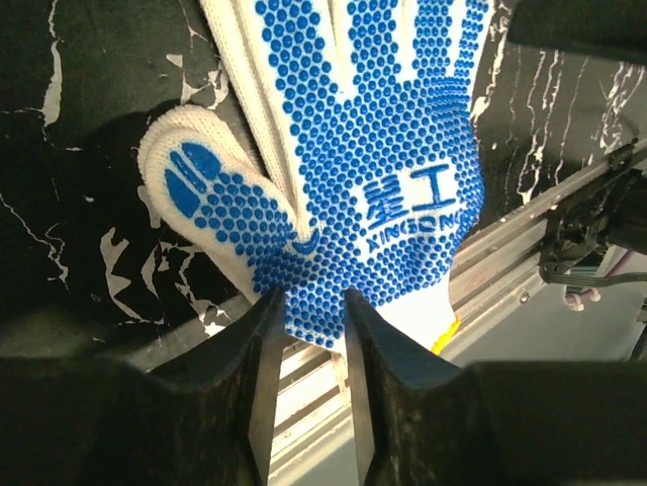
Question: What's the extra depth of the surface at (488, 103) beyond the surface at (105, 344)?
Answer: approximately 6.9 cm

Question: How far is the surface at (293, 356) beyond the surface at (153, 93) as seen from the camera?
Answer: approximately 7.9 cm

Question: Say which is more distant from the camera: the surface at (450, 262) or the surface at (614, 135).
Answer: the surface at (614, 135)

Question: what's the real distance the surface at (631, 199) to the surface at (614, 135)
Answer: approximately 5.5 cm

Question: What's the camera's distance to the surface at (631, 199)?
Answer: approximately 31.7 cm

